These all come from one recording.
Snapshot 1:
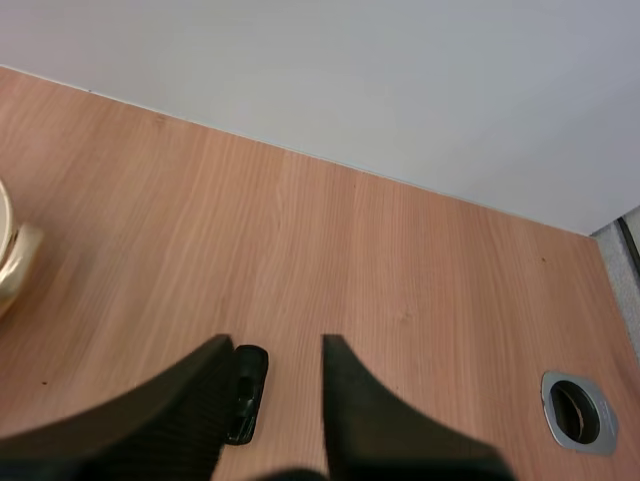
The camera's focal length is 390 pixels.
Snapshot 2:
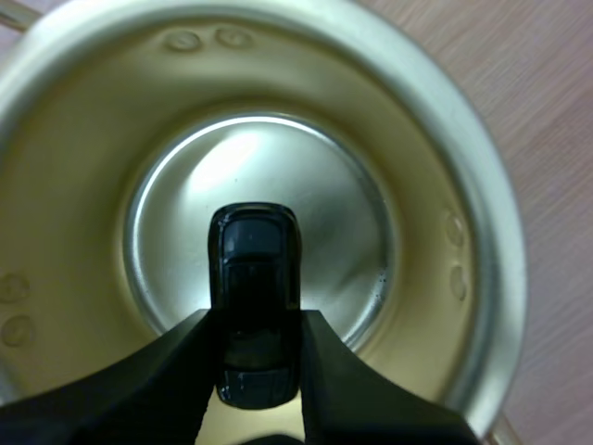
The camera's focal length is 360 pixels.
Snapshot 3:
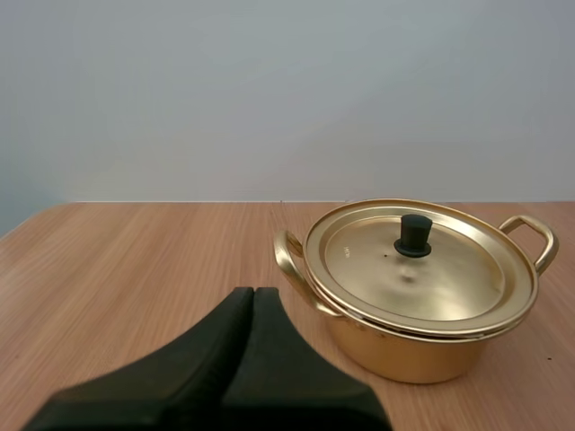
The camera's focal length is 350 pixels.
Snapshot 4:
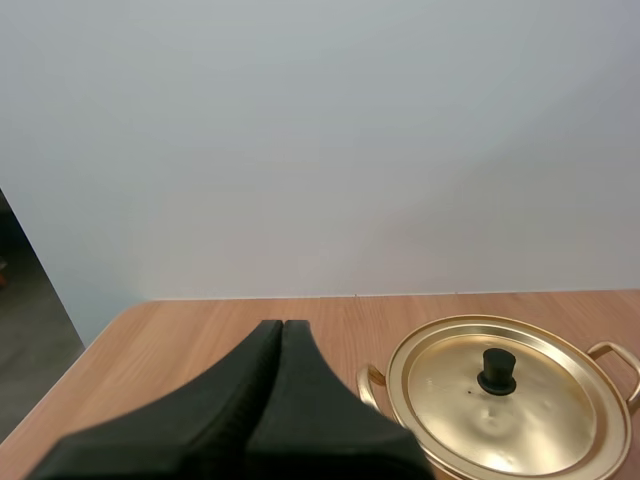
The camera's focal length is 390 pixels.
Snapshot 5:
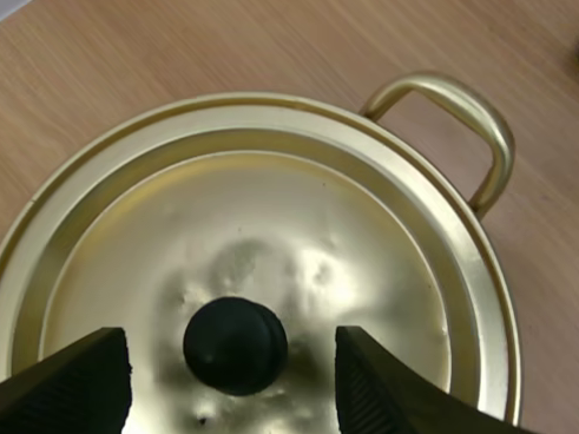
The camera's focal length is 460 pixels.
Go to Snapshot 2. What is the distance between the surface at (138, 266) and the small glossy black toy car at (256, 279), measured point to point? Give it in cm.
9.1
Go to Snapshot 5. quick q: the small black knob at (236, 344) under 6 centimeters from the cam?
No.
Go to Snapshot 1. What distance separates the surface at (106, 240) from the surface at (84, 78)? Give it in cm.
17.8
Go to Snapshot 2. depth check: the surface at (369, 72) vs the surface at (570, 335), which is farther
surface at (570, 335)
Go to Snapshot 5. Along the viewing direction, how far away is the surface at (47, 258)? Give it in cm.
15.1
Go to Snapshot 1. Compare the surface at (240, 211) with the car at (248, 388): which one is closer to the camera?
car at (248, 388)
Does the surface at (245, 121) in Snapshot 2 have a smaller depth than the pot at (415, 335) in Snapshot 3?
Yes.
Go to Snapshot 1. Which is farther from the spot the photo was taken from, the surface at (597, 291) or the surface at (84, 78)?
surface at (597, 291)
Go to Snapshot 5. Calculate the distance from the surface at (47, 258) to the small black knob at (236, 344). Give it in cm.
7.8
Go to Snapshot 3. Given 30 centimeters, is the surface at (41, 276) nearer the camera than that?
No.
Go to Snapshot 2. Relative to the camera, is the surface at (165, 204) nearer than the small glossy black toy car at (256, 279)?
No.
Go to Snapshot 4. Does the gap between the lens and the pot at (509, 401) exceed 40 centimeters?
No.
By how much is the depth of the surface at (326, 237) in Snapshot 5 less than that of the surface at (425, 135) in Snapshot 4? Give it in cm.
28.9
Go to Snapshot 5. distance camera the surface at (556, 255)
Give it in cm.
22.5
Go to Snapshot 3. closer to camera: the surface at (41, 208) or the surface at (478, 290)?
surface at (478, 290)
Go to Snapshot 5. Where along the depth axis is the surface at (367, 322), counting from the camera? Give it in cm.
14.6
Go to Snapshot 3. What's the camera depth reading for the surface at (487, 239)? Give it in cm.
28.8
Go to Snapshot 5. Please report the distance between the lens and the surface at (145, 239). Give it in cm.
15.5
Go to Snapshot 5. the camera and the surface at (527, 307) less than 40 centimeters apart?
Yes.
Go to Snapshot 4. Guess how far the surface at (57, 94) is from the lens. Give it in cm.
44.4
